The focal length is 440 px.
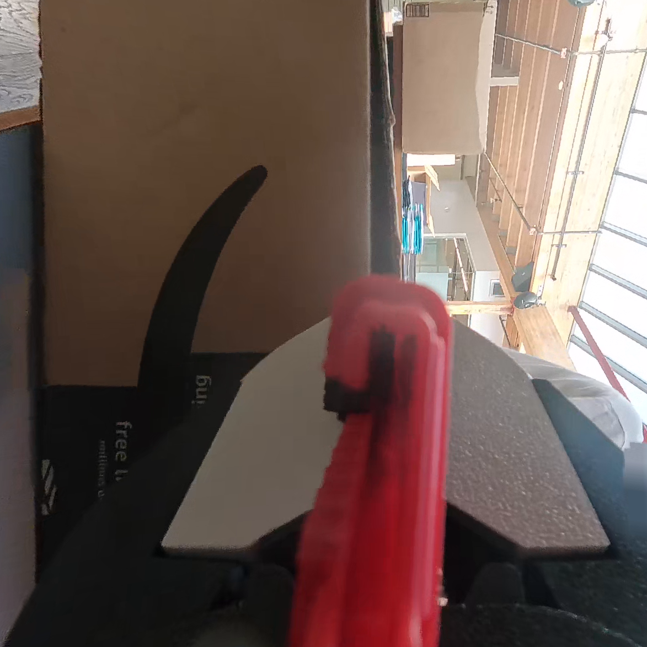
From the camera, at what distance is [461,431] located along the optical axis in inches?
3.10

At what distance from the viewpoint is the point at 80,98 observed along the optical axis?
0.601 ft

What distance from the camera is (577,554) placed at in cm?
5.6

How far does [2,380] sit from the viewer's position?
0.173 meters

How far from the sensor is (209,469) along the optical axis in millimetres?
78

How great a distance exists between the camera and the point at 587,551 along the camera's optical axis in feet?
0.185

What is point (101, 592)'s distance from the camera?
6.2 centimetres

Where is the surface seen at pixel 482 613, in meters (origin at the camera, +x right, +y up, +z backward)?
(0.019, -0.035, -0.049)

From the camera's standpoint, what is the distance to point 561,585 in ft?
0.174

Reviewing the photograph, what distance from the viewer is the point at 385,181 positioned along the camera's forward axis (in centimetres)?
16.6
